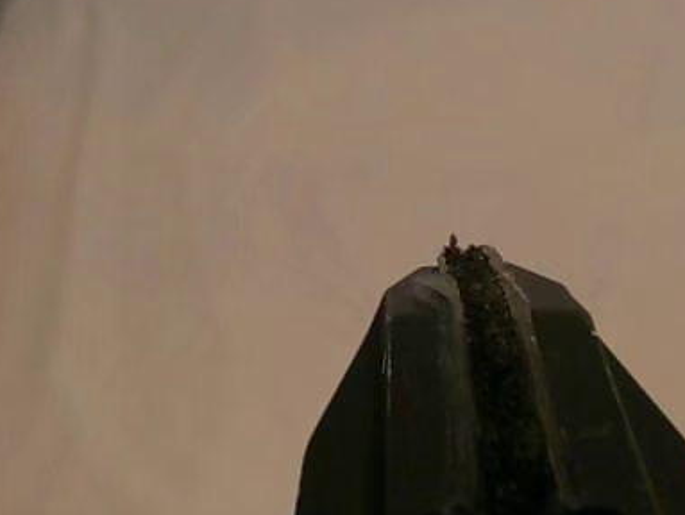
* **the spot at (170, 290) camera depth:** 48.1 cm
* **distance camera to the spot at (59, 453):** 42.3 cm
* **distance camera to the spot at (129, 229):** 51.8 cm
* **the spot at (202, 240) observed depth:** 50.4 cm
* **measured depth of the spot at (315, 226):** 49.8 cm
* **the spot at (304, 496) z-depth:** 6.7 cm
